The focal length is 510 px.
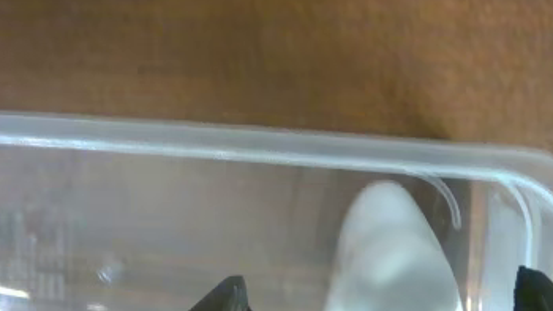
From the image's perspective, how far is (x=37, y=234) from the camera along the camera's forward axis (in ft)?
0.786

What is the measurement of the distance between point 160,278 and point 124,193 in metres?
0.039

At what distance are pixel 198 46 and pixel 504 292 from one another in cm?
15.9

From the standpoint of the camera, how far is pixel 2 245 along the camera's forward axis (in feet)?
0.799

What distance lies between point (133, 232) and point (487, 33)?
0.167 metres

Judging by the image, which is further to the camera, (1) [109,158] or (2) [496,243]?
(1) [109,158]

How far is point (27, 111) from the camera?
23.5 centimetres

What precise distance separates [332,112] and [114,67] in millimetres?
93

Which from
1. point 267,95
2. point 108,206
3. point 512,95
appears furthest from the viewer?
point 108,206

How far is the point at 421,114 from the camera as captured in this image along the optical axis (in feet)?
0.648

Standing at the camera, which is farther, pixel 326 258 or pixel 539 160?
pixel 326 258

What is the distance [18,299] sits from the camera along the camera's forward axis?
24.4 centimetres

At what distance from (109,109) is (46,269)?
74 mm

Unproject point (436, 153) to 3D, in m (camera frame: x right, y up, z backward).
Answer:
(0.064, 0.000, -0.197)

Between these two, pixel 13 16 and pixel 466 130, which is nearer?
pixel 466 130

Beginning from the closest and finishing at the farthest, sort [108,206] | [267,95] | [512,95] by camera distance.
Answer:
1. [512,95]
2. [267,95]
3. [108,206]

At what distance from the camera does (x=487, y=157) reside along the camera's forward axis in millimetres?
193

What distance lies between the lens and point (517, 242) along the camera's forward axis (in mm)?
193

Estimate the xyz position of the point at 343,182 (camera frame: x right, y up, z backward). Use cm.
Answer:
(2.8, -1.1, -20.7)

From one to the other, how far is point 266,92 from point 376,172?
5.5 centimetres

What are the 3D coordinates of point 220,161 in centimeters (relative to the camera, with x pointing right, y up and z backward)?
(-2.2, -0.2, -21.8)

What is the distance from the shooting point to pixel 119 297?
234 mm

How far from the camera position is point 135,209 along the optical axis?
0.228m
